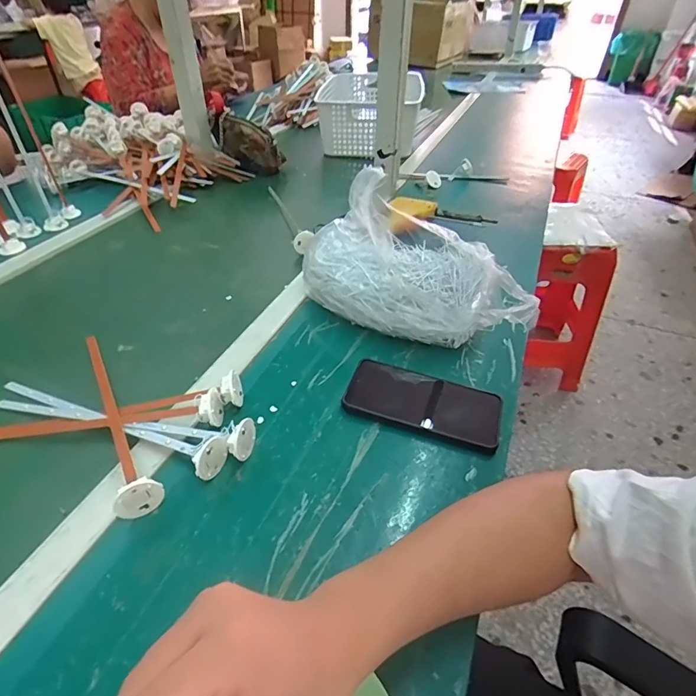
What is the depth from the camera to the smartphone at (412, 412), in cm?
47.4
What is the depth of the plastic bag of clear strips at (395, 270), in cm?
56.1
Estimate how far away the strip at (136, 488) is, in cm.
45.1
